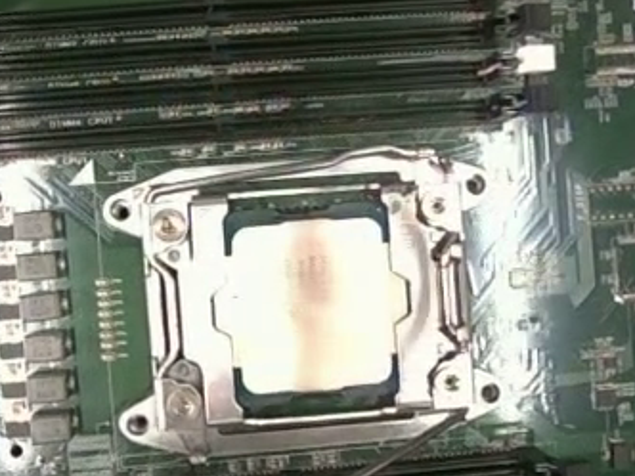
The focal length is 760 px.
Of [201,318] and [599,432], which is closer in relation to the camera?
[201,318]

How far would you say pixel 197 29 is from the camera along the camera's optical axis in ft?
0.653

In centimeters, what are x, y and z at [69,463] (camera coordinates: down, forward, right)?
(6.0, 19.5, -6.6)

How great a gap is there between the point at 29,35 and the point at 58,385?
0.297 ft

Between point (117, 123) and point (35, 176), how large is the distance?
0.085 feet

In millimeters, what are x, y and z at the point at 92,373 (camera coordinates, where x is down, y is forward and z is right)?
(36, 196, -59)

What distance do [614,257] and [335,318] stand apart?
81 mm

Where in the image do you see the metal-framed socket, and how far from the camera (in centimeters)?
(312, 306), 19.5 centimeters

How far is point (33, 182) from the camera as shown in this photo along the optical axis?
0.636 feet

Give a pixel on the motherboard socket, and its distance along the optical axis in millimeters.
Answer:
(159, 324), 194 millimeters

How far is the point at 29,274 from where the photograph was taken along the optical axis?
188 mm

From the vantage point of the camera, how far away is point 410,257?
20.0 cm

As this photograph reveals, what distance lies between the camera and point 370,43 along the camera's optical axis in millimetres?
203

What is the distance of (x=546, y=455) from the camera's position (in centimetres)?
20.5

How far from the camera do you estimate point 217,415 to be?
0.193 m

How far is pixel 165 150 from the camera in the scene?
0.199 meters

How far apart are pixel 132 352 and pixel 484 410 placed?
0.316 ft
